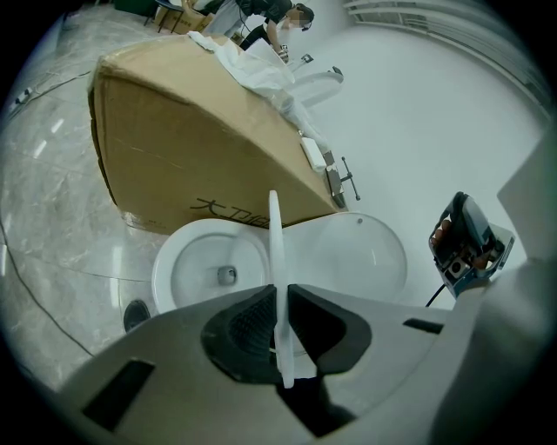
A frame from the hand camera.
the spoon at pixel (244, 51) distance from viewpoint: not in this picture
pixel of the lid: (361, 257)
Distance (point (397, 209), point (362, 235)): 31.9 centimeters
